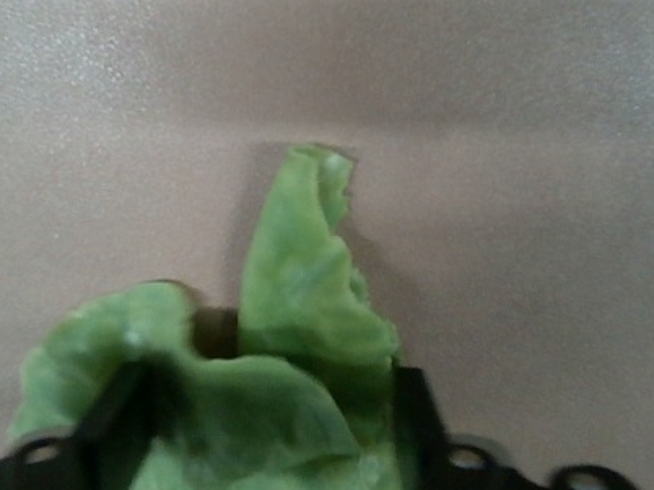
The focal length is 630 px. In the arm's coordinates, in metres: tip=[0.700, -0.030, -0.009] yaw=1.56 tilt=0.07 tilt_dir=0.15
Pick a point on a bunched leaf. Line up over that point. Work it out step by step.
Bunched leaf: at (274, 347)
Where the gripper would land: (271, 413)
Gap right in the picture ~ 0.003 m
Gap up in the picture ~ 0.027 m
Picture right, in the arm's axes = (cos(yaw), sin(yaw)) = (cos(1.56), sin(1.56)) = (0.011, 1.000)
Picture up, in the arm's axes = (-sin(yaw), cos(yaw)) = (-1.000, 0.011)
Move = gap right * picture right + gap up * picture up = 0.003 * (0.011, 1.000) + 0.027 * (-1.000, 0.011) = (-0.027, 0.003) m
Target = tip + move = (0.700, -0.030) + (-0.027, 0.003) = (0.673, -0.027) m
Distance to move = sqrt((-0.027)**2 + 0.003**2) = 0.027 m
Lined up before the move (within 0.02 m)? 0.027 >= 0.02, so no
